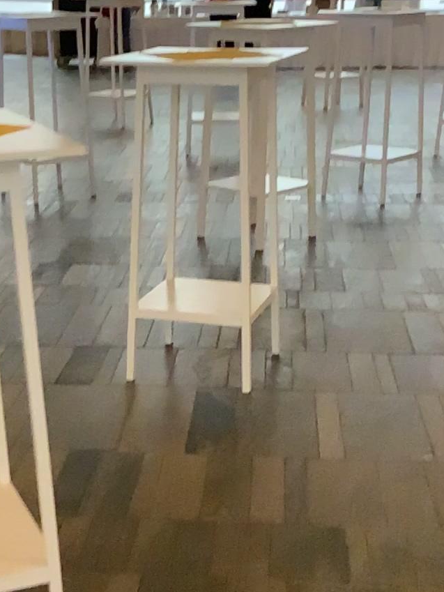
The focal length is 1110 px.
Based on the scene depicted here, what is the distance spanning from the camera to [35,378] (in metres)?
2.19

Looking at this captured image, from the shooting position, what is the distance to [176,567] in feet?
9.55

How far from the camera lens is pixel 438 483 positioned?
341cm

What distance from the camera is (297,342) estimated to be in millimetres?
4653

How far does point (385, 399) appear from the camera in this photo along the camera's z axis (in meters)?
4.07

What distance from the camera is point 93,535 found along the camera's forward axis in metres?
3.07

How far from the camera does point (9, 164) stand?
7.32ft

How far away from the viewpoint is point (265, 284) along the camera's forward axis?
4.08 meters

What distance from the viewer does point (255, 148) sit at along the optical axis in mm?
3915
